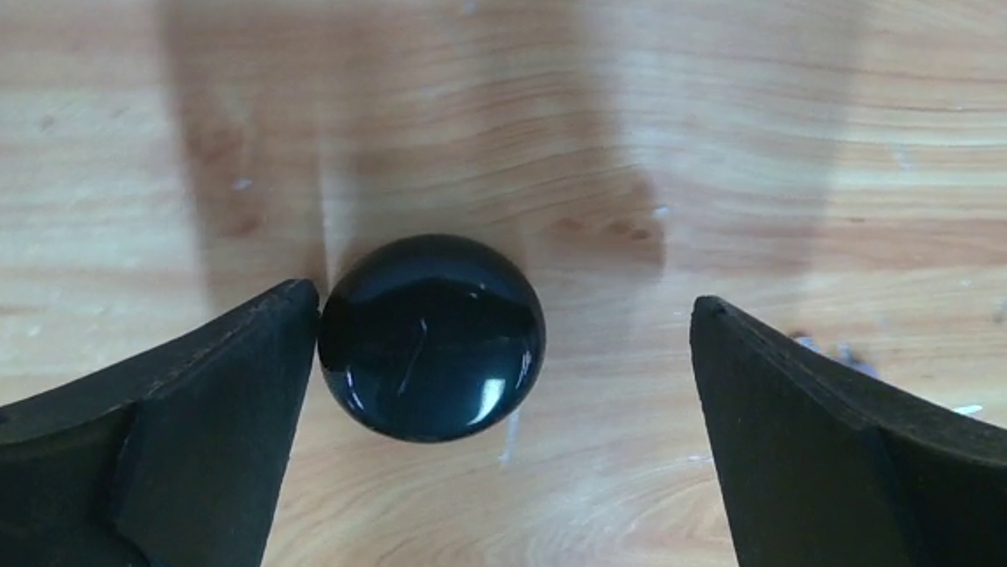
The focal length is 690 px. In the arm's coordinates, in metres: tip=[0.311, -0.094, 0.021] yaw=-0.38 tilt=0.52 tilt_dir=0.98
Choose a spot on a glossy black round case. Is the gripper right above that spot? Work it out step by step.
Glossy black round case: at (434, 339)
Going straight down, the gripper lands at: (498, 302)
Gap right in the image ≈ -0.015 m
Gap up in the image ≈ -0.005 m
Image right, in the arm's axes = (cos(yaw), sin(yaw)) = (cos(-0.38), sin(-0.38)) = (0.929, -0.371)
Image up, in the arm's axes = (-sin(yaw), cos(yaw)) = (0.371, 0.929)
Move = gap right * image right + gap up * image up = -0.015 * (0.929, -0.371) + (-0.005) * (0.371, 0.929) = (-0.016, 0.001) m
Target = tip + move = (0.311, -0.094) + (-0.016, 0.001) = (0.295, -0.093) m
Length of the move = sqrt((-0.016)^2 + 0.001^2) = 0.016 m
Lined up (within 0.02 m)? 0.016 < 0.02, so yes
